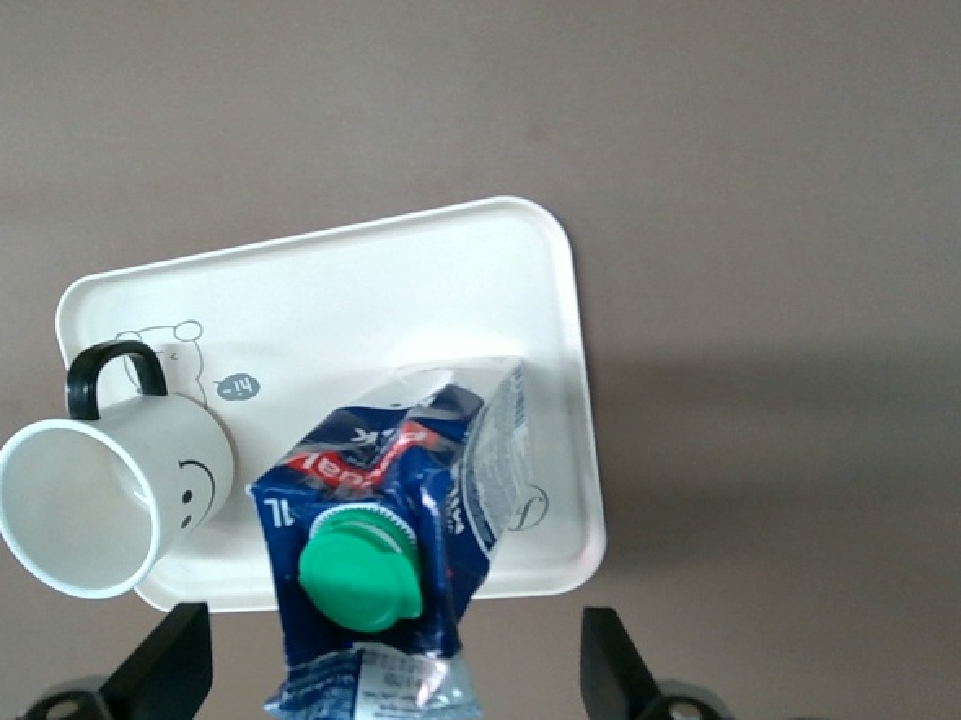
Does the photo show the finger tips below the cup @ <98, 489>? yes
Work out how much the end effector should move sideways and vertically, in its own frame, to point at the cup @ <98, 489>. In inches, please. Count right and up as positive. [-7.6, -0.9]
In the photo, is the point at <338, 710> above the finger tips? no
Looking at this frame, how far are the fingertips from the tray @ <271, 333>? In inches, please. 9.4
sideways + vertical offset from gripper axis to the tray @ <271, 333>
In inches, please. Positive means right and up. [-3.4, +2.8]
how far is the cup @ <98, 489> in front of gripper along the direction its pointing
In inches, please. 8.3
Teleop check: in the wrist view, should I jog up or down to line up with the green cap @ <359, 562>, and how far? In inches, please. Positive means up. +0.6
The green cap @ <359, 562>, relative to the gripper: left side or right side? left
